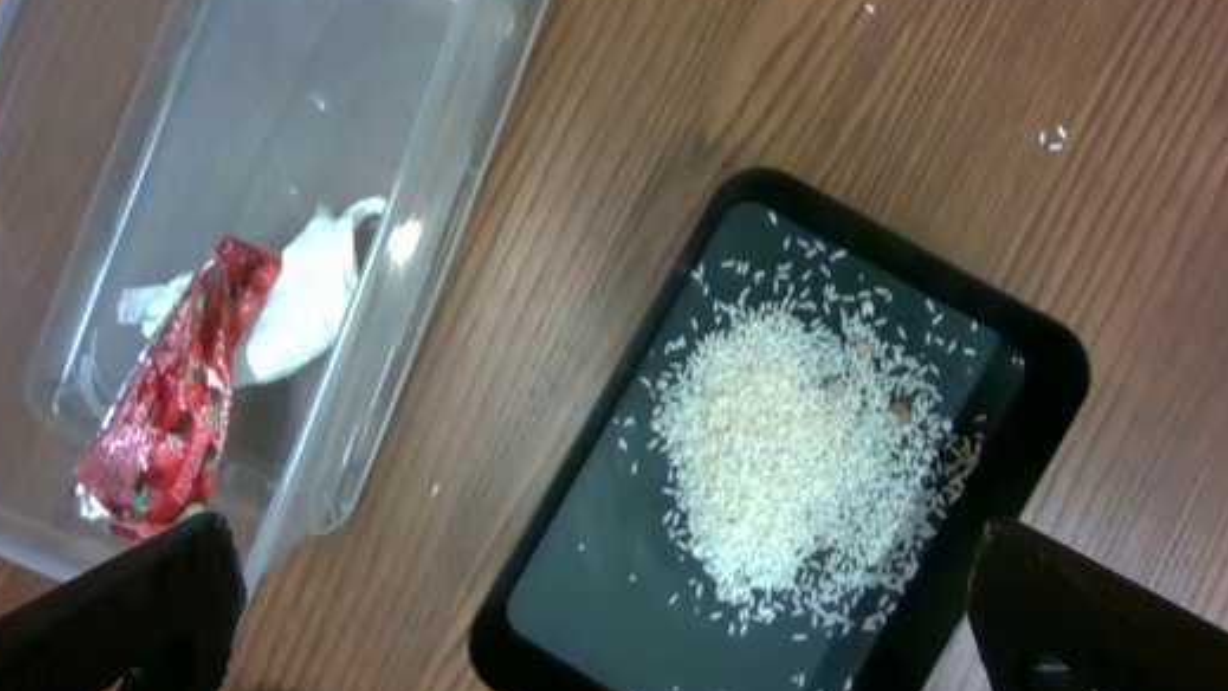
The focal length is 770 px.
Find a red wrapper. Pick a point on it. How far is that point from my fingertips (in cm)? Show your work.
Where the fingertips would meet: pixel (600, 557), depth ≈ 9.5 cm
Red wrapper: pixel (147, 467), depth ≈ 32.6 cm
Ahead = object depth - fingertip depth = 32.6 - 9.5 = 23.1 cm
Right of the fingertips ≈ -19.4 cm
Down from the fingertips ≈ 4.7 cm
Distance = √(ahead² + right² + down²) = √(23.1² + (-19.4)² + 4.7²) = 30.5 cm
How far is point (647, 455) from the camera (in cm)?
38.3
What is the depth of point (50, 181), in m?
0.36
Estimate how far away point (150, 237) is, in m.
0.40
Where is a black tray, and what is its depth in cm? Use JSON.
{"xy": [585, 637], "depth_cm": 38.2}
